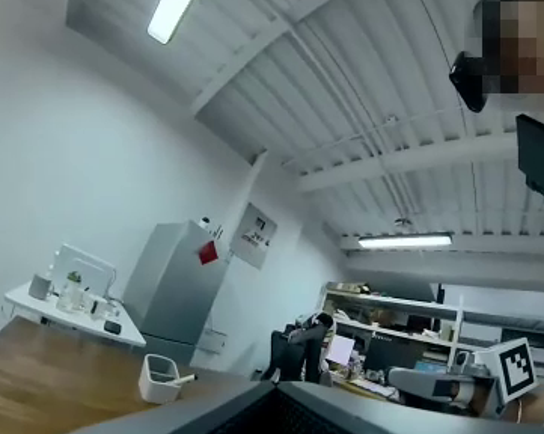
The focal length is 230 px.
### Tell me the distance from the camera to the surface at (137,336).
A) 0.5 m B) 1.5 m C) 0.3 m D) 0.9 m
D

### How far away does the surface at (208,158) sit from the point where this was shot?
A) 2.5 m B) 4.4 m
A

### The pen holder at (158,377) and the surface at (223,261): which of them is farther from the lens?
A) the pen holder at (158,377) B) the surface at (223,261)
B

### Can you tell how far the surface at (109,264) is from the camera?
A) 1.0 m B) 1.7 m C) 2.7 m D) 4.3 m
A

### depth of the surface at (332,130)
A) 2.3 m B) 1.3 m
A

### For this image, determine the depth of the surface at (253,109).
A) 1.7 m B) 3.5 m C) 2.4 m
C

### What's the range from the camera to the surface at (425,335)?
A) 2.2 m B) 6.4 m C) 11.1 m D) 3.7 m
A

